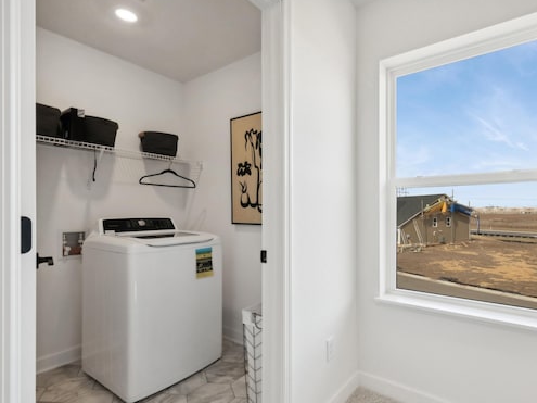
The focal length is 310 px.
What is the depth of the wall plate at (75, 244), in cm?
232.4
